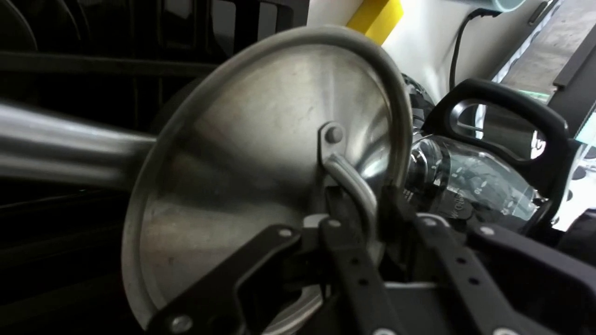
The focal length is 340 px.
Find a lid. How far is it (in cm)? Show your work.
Pixel: (228, 182)
Edges: (124, 226), (400, 75)
Apparent size = √((400 − 124)² + (226 − 75)²) = 315 px
Actual size ≈ 15.2 cm
Distance = focal length × actual size / apparent size = 340 × 15.2 / 315 = 16.4 cm
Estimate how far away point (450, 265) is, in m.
0.095
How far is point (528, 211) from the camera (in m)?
0.267
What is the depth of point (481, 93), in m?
0.315
